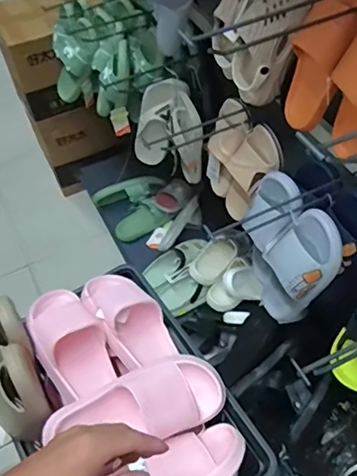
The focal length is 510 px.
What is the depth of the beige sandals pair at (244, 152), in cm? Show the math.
Opposite edges: (267, 125), (215, 194)
Physical size ≈ 20.8 cm
Size in the image = √((267 - 215)² + (194 - 125)²) = 86 px
Distance from the camera = focal length × physical size / size in the image = 510 × 20.8 / 86 = 123.3 cm
